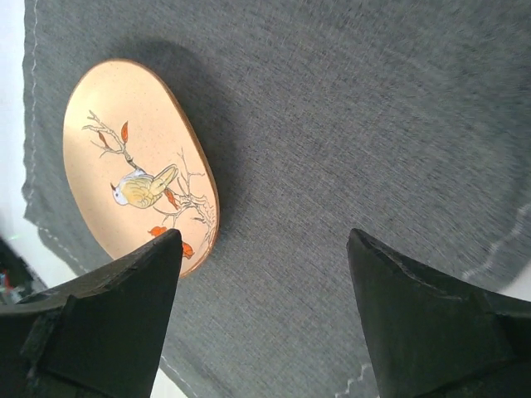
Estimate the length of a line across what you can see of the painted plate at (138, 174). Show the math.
Physical size: about 20.2 cm
Opposite edges: (91, 69), (183, 275)
Apparent size = sqrt((183 - 91)^2 + (275 - 69)^2) = 226 px
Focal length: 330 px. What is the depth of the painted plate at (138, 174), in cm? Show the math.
Depth = focal length * physical size / apparent size = 330 * 20.2 / 226 = 29.5 cm
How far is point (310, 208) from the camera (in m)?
0.236
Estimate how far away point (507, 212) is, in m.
0.174
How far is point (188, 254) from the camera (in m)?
0.291
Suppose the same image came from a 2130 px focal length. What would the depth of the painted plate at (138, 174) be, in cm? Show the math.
Depth = focal length * physical size / apparent size = 2130 * 20.2 / 226 = 190.4 cm
